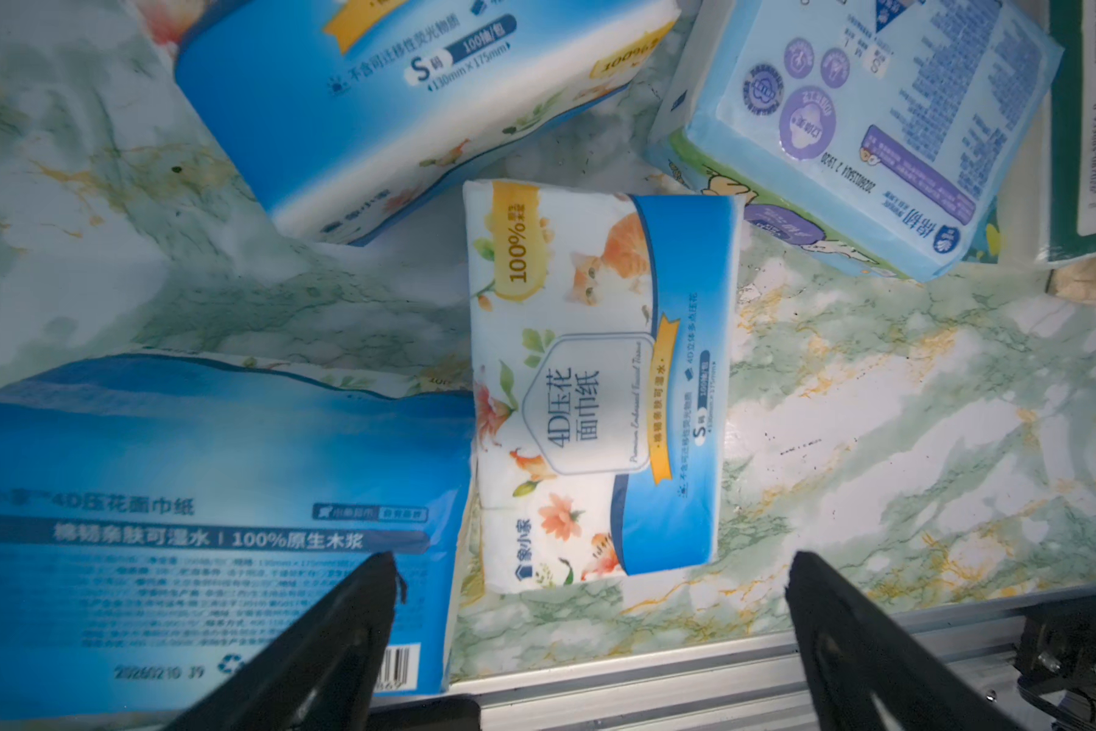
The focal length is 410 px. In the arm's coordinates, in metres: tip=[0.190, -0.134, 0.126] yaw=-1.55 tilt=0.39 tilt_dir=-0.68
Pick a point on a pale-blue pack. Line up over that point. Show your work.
Pale-blue pack: at (194, 488)
Where the gripper would land: (550, 478)
Error right in the picture ≈ -0.099 m
Error up in the picture ≈ 0.011 m, ignoring height (the point only appears below the landing spot because of the viewpoint)
Picture right, in the arm's axes = (cos(yaw), sin(yaw)) = (cos(-1.55), sin(-1.55)) = (0.021, -1.000)
Picture up, in the arm's axes = (-sin(yaw), cos(yaw)) = (1.000, 0.021)
Move = error right × picture right + error up × picture up = -0.099 × (0.021, -1.000) + 0.011 × (1.000, 0.021) = (0.009, 0.099) m
Target = tip + move = (0.190, -0.134) + (0.009, 0.099) = (0.199, -0.035) m
Distance to move = √(0.009² + 0.099²) = 0.099 m
Lined up before moving (within 0.02 m)? 0.099 ≥ 0.02, so no
